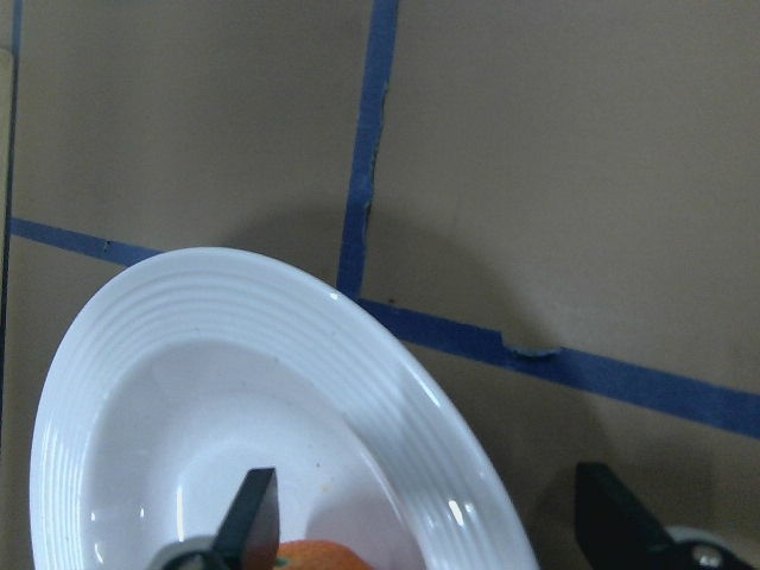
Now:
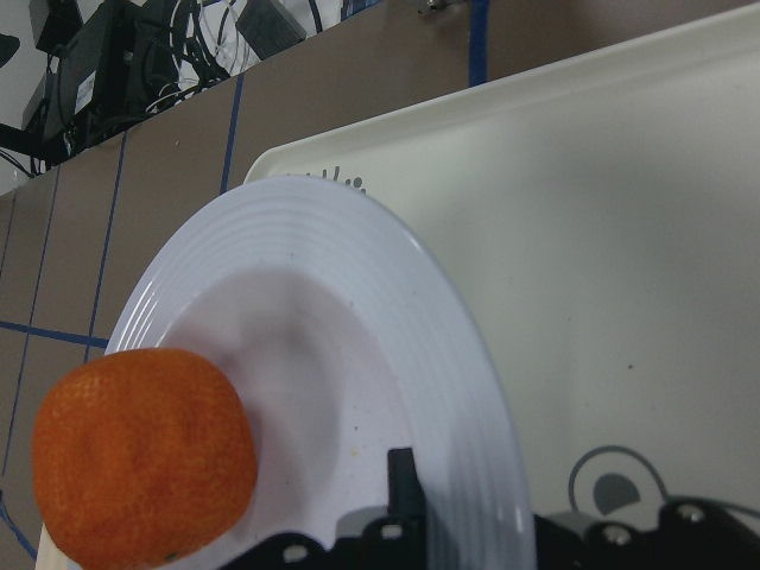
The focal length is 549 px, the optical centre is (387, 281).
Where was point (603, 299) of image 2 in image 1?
out of view
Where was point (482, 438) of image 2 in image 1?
moved
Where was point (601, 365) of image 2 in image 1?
out of view
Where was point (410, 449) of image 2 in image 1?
moved
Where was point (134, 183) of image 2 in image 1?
out of view
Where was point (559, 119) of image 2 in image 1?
out of view
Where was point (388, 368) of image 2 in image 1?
moved
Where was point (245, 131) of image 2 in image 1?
out of view
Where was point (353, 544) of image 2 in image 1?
on the gripper
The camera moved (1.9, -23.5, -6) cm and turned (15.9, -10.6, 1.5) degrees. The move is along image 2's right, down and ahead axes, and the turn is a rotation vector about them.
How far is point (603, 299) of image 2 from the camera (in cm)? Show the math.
Match in image 1: out of view, so can't triangulate
Depth by eye ≈ 21.4 cm
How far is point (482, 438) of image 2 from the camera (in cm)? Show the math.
Match in image 1: it moved, so can't triangulate
Depth by eye ≈ 11.6 cm
